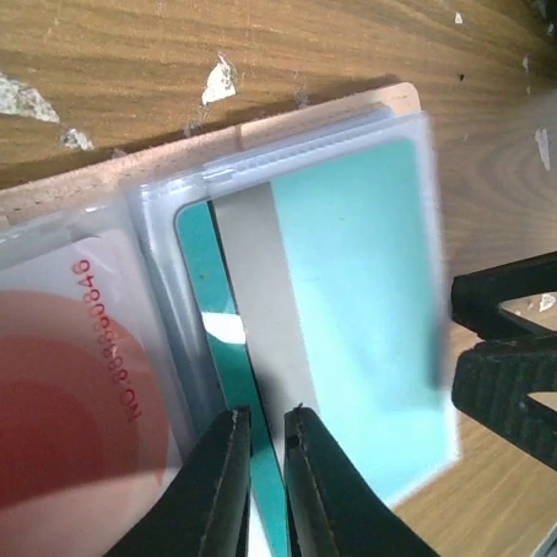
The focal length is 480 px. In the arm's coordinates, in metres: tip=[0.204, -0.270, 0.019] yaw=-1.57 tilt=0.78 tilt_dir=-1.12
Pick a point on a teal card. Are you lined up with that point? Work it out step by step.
Teal card: pixel (363, 312)
Spot straight below the gripper: (260, 436)
Offset right in the picture: about 0.026 m
Offset up in the picture: about 0.022 m
Picture right, in the arm's axes = (cos(yaw), sin(yaw)) = (cos(-1.57), sin(-1.57)) = (0.001, -1.000)
Picture up, in the arm's axes = (-sin(yaw), cos(yaw)) = (1.000, 0.001)
Move = offset right * picture right + offset up * picture up = 0.026 * (0.001, -1.000) + 0.022 * (1.000, 0.001) = (0.022, -0.026) m
Goal = tip + move = (0.204, -0.270) + (0.022, -0.026) = (0.226, -0.296) m
Length of the move = sqrt(0.022^2 + (-0.026)^2) = 0.034 m
Lined up (within 0.02 m)? 0.034 >= 0.02, so no
